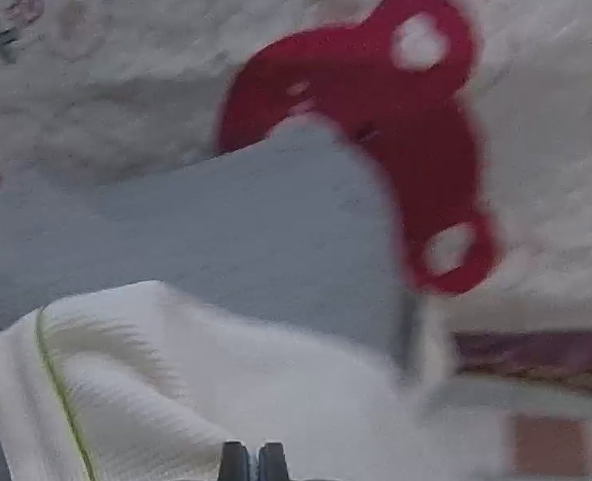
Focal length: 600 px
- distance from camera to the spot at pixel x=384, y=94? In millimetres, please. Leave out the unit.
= 422
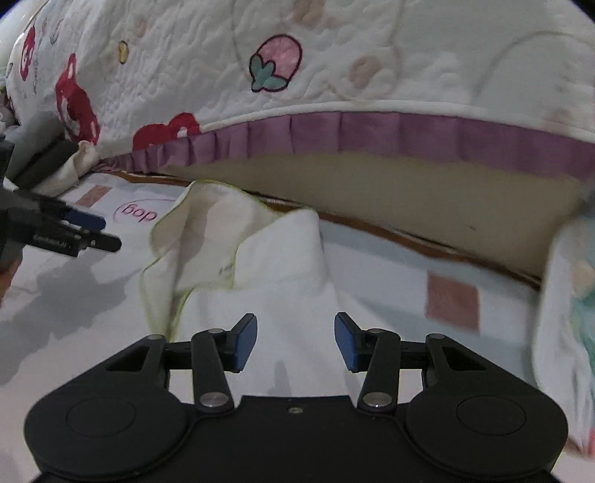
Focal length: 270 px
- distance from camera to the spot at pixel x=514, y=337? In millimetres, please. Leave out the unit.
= 211
